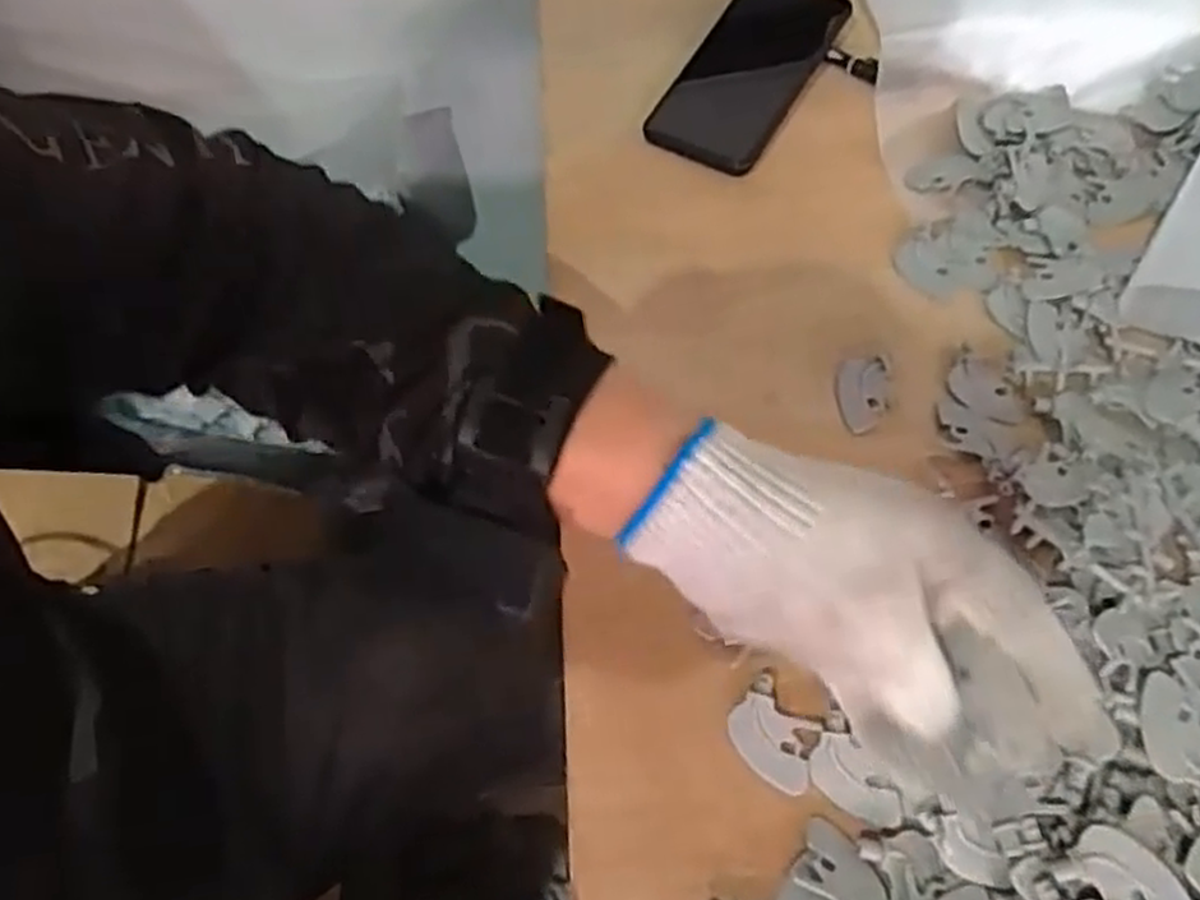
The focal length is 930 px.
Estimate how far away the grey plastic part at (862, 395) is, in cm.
49.7
